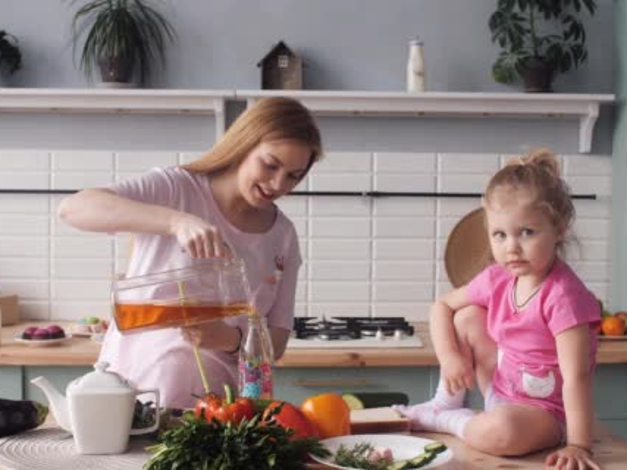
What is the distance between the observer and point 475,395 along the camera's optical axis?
10.2 ft

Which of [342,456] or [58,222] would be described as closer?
[342,456]

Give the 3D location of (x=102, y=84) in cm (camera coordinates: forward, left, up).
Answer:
(348, 79, 56)

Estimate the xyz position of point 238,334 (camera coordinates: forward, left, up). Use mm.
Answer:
(2022, 163, -216)

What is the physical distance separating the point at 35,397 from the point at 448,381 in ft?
5.62

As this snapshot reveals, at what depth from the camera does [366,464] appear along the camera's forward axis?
58.4 inches

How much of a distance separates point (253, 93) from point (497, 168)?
3.27 feet

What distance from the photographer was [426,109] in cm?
347

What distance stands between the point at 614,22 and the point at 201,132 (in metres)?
1.66

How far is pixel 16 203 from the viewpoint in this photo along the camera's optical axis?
3605 millimetres

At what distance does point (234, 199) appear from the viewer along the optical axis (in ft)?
6.94

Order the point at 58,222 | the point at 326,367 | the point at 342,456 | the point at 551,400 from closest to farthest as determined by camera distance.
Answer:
1. the point at 342,456
2. the point at 551,400
3. the point at 326,367
4. the point at 58,222

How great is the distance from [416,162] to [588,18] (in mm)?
871

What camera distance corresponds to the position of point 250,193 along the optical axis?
2003 millimetres

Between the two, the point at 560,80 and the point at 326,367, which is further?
the point at 560,80

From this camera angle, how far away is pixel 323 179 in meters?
3.62

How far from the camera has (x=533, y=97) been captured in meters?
3.40

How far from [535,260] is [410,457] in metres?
0.50

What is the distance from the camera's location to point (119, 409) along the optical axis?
1549mm

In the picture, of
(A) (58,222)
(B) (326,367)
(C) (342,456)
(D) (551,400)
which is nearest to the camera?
(C) (342,456)

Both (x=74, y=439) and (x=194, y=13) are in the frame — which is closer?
(x=74, y=439)

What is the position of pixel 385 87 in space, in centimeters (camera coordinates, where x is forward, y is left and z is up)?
(362, -28, 57)

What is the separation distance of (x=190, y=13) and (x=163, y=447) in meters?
2.55
